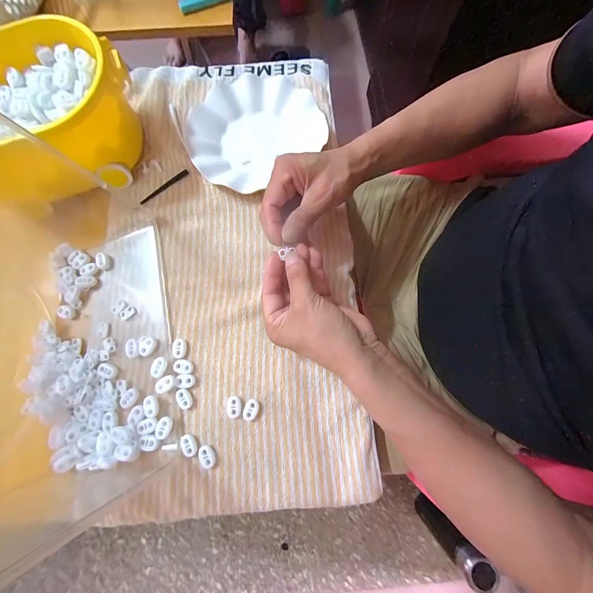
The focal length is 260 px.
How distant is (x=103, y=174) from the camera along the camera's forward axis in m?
0.322

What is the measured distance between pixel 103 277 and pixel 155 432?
20.1 cm

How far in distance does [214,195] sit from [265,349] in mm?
217

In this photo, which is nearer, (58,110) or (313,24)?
(58,110)

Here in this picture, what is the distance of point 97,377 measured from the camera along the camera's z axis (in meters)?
0.290

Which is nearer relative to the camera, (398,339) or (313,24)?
(398,339)

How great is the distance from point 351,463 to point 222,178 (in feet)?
1.212

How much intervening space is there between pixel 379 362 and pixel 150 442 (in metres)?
0.250

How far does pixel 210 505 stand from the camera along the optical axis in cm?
26.4

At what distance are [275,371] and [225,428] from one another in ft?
0.266

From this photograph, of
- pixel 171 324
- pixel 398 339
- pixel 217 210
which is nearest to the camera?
pixel 171 324

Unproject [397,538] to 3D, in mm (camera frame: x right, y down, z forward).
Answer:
(265, 632, 668)

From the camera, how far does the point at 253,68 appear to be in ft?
1.317

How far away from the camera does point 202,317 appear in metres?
0.308

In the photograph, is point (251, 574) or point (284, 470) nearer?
point (284, 470)

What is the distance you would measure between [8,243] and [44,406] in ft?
0.713

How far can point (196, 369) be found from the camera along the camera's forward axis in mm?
294

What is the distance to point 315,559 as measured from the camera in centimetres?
64.4

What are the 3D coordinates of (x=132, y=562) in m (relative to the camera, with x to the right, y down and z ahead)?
(-0.457, 0.742, 0.711)

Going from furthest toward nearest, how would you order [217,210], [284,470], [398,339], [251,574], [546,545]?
[251,574]
[398,339]
[217,210]
[284,470]
[546,545]

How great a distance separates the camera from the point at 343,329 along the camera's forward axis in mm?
217

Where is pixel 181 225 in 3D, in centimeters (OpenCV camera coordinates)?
(-15.1, -9.3, 33.6)

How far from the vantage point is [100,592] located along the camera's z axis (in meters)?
0.669
